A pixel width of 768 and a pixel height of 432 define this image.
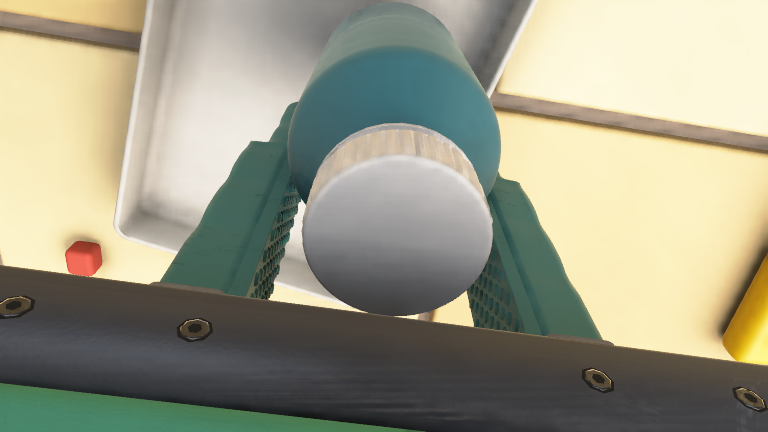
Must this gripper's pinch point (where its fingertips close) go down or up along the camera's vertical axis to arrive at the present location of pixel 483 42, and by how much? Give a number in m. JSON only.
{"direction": "up", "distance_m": 0.048}

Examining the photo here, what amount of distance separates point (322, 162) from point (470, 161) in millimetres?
35

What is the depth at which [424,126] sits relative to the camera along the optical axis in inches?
4.49

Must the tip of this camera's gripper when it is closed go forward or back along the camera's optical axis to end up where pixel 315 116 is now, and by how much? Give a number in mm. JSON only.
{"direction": "back", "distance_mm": 82}

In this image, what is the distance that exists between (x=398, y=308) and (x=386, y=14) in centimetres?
10.5

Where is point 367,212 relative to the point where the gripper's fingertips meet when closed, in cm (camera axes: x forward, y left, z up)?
(-10.9, 0.2, -2.8)

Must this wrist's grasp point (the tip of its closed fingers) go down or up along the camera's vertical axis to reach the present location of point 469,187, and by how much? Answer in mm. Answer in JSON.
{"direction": "down", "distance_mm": 24}

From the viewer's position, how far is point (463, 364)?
0.074 m

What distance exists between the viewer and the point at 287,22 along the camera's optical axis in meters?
0.225

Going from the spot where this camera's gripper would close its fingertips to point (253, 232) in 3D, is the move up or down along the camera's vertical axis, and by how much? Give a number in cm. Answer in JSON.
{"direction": "down", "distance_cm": 3.3}

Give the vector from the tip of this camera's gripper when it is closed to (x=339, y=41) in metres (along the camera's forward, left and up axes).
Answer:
(-0.051, 0.013, 0.024)

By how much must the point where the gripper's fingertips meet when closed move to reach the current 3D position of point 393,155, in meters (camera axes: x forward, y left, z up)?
(-0.114, -0.002, -0.018)

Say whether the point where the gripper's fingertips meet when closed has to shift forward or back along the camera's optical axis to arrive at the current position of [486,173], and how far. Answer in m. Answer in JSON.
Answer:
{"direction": "back", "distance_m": 0.076}

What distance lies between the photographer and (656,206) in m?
0.275

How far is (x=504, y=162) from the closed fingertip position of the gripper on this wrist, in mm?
84

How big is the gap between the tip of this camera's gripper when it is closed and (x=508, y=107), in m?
0.084

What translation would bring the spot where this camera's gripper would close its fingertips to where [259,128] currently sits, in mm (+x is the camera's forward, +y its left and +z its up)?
(43, 60, 13)

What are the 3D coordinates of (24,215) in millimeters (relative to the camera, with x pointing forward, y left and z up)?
(278, 194, 0)

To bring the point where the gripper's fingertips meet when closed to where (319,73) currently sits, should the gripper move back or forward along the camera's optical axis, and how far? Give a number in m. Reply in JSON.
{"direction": "back", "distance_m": 0.075}

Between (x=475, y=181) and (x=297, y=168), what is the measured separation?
0.173ft
